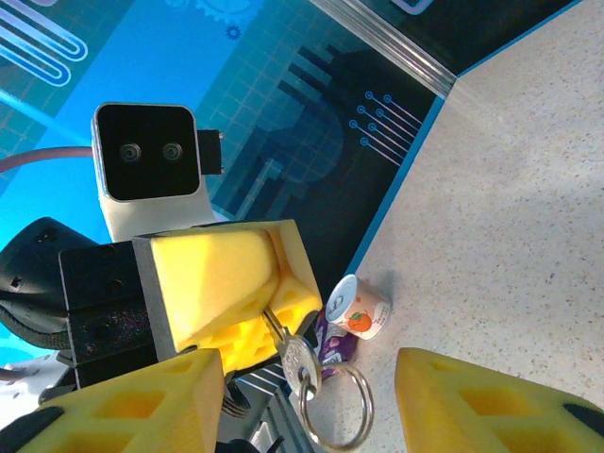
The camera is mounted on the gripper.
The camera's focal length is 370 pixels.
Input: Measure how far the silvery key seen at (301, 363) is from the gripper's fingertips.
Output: The silvery key seen at (301, 363) is 6 millimeters away.
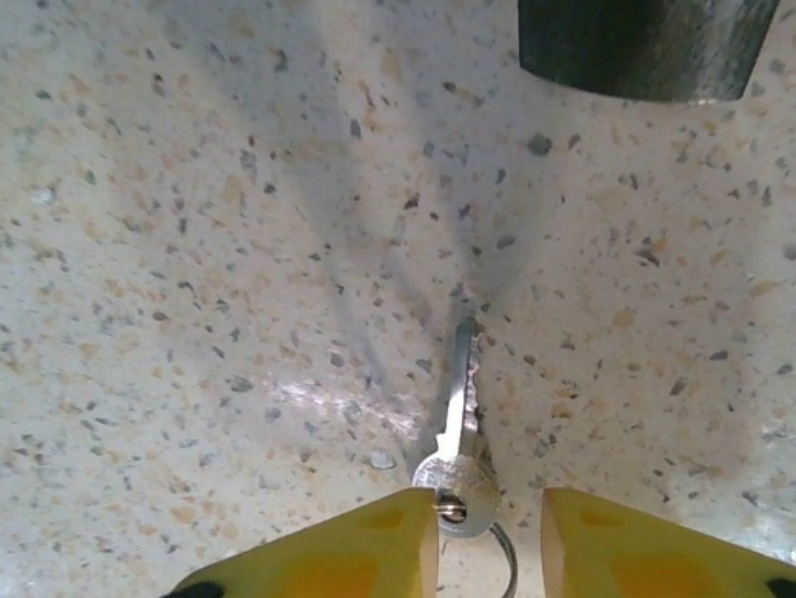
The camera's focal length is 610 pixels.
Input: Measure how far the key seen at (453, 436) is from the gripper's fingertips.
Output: The key seen at (453, 436) is 18 millimeters away.
